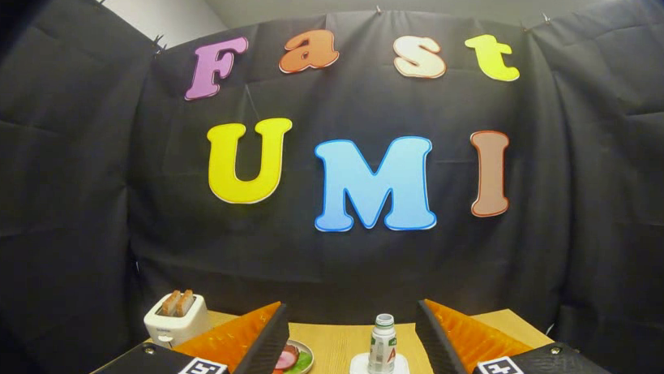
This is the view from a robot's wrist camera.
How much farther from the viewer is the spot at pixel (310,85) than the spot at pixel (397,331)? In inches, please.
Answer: 5.1
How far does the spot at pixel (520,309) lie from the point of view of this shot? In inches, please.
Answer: 25.8
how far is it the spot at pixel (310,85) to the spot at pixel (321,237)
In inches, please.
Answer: 21.5
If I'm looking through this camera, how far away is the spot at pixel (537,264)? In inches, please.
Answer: 25.1
